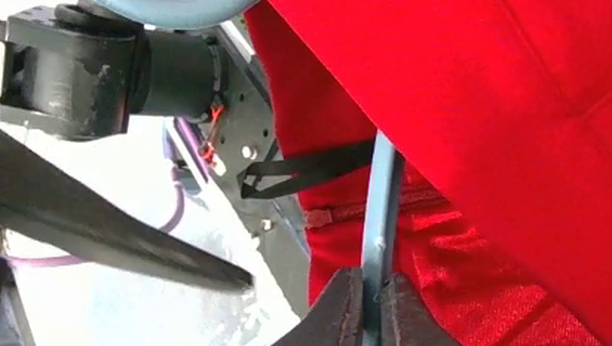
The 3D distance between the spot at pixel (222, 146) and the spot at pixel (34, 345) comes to 23.6 in.
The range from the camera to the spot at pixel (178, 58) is 18.6 in.
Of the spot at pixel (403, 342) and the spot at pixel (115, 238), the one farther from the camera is the spot at pixel (115, 238).
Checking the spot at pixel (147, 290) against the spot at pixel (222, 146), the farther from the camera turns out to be the spot at pixel (147, 290).
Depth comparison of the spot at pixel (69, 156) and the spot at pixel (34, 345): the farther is the spot at pixel (34, 345).
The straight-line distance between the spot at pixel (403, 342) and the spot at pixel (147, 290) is 22.0 in.
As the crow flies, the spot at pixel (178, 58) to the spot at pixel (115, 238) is 12.4 in.
